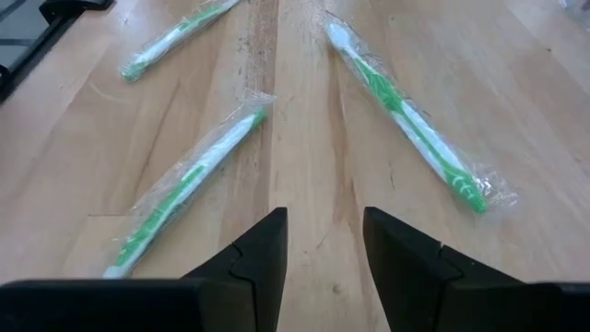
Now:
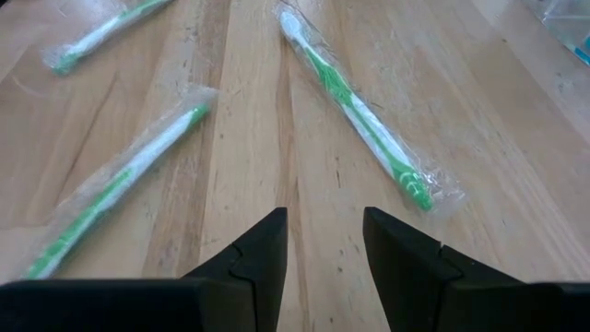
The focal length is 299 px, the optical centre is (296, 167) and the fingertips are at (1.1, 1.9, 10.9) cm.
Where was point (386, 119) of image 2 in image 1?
[436, 126]
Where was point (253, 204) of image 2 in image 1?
[313, 203]
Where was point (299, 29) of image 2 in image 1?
[347, 40]
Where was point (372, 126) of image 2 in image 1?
[425, 133]
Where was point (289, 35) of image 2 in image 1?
[338, 46]
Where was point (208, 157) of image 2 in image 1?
[268, 158]
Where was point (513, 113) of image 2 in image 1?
[564, 122]
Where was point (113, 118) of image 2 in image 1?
[179, 120]
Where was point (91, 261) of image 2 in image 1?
[172, 248]
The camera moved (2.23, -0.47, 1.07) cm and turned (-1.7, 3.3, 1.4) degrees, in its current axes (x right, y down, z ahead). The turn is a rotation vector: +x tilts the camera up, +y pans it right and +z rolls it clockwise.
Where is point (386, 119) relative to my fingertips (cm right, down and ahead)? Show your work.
Same point in image 1: (436, 126)
Lens distortion: small
Without the rotation = (436, 126) rotated by (1.7, -3.3, -1.4) degrees = (415, 115)
Parallax in x = 415 - 386 = 29 px
Pixels from centre = 415 - 296 = 119 px
Depth = (focal length × move right - pixels from centre × move ahead) / parallax = (299 × 2.23 - 119 × 1.07) / 29 = (666.77 - 127.33) / 29 = 539.44 / 29 = 18.6 cm
Right of the camera = (x - centre x) × depth / focal length = (386 - 296) × 18.6 / 299 = 5.6 cm
Down from the camera = (y - centre y) × depth / focal length = (119 - 167) × 18.6 / 299 = -3.0 cm
Offset = (right, down, depth) - fingertips = (5.6, -3.0, 18.6) - (1.1, 1.9, 10.9) = (4.5, -4.9, 7.7) cm
Would closing now pinch that exact spot? no
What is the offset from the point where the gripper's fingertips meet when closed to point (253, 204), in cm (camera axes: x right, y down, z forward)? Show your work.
Same point in image 1: (313, 203)
Lens distortion: small
Without the rotation = (313, 203) rotated by (1.7, -3.3, -1.4) degrees = (296, 194)
Parallax in x = 296 - 253 = 43 px
Pixels from centre = 296 - 296 = 0 px
Depth = (focal length × move right - pixels from centre × move ahead) / parallax = (299 × 2.23 - 0 × 1.07) / 43 = (666.77 - 0) / 43 = 666.77 / 43 = 15.5 cm
Right of the camera = (x - centre x) × depth / focal length = (253 - 296) × 15.5 / 299 = -2.2 cm
Down from the camera = (y - centre y) × depth / focal length = (204 - 167) × 15.5 / 299 = 1.9 cm
Offset = (right, down, depth) - fingertips = (-2.2, 1.9, 15.5) - (1.1, 1.9, 10.9) = (-3.3, 0.0, 4.6) cm
Would closing now pinch that exact spot? no
